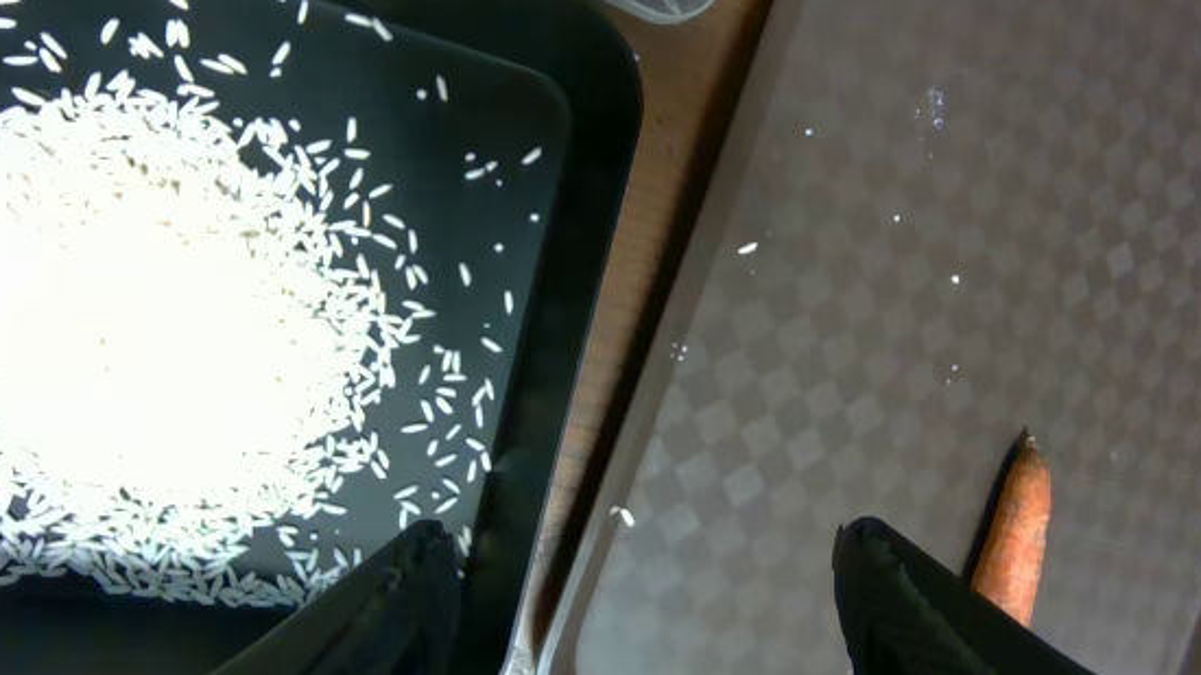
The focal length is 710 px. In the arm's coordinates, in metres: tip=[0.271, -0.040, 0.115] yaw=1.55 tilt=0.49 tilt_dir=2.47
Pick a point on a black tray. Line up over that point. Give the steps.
Black tray: at (46, 634)
Spot straight below the gripper: (512, 388)
Gap right in the image ≈ -0.117 m
Gap up in the image ≈ -0.056 m
Image right, in the arm's axes = (cos(yaw), sin(yaw)) = (cos(1.55), sin(1.55)) = (0.021, 1.000)
Image up, in the arm's axes = (-sin(yaw), cos(yaw)) = (-1.000, 0.021)
Move = gap right × image right + gap up × image up = -0.117 × (0.021, 1.000) + (-0.056) × (-1.000, 0.021) = (0.054, -0.118) m
Goal = tip + move = (0.271, -0.040) + (0.054, -0.118) = (0.325, -0.158) m
Length of the move = √(0.054² + (-0.118)²) = 0.130 m
Lined up before the move (within 0.02 m)? 0.130 ≥ 0.02, so no
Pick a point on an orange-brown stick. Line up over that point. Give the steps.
Orange-brown stick: at (1007, 577)
Spot straight below the gripper: (512, 388)
Gap right in the image ≈ 0.173 m
Gap up in the image ≈ -0.073 m
Image right, in the arm's axes = (cos(yaw), sin(yaw)) = (cos(1.55), sin(1.55)) = (0.021, 1.000)
Image up, in the arm's axes = (-sin(yaw), cos(yaw)) = (-1.000, 0.021)
Move = gap right × image right + gap up × image up = 0.173 × (0.021, 1.000) + (-0.073) × (-1.000, 0.021) = (0.077, 0.171) m
Goal = tip + move = (0.271, -0.040) + (0.077, 0.171) = (0.348, 0.131) m
Length of the move = √(0.077² + 0.171²) = 0.188 m
Lined up before the move (within 0.02 m)? 0.188 ≥ 0.02, so no
